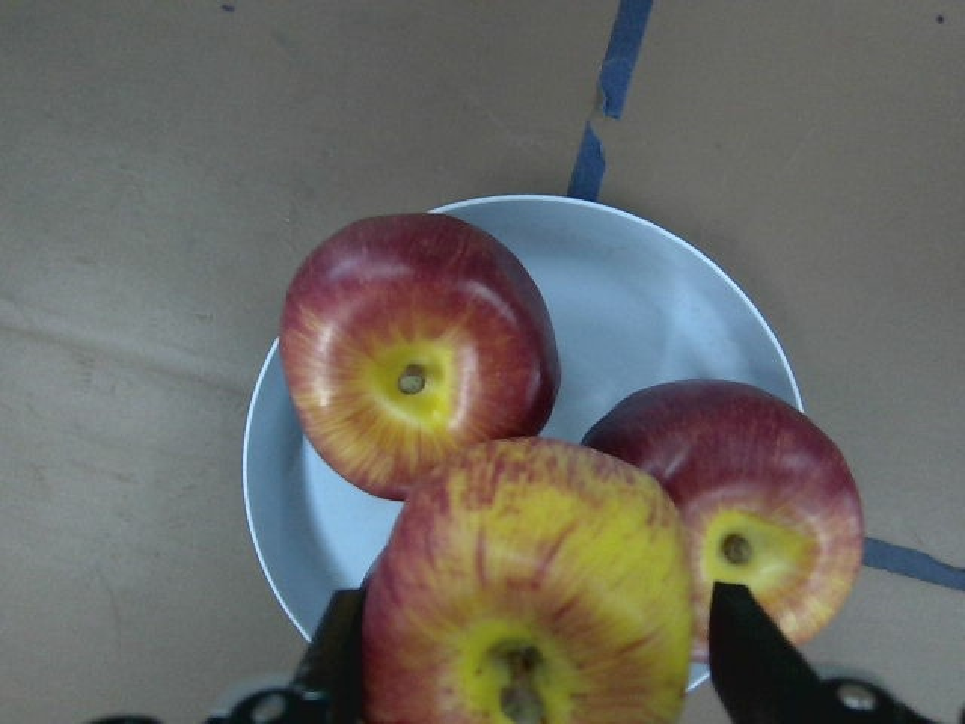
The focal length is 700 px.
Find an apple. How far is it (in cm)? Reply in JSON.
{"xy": [528, 589], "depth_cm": 12.0}
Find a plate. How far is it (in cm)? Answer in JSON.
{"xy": [649, 287], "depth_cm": 22.8}
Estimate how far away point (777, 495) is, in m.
0.174
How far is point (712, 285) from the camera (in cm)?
21.9
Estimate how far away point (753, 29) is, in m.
0.221
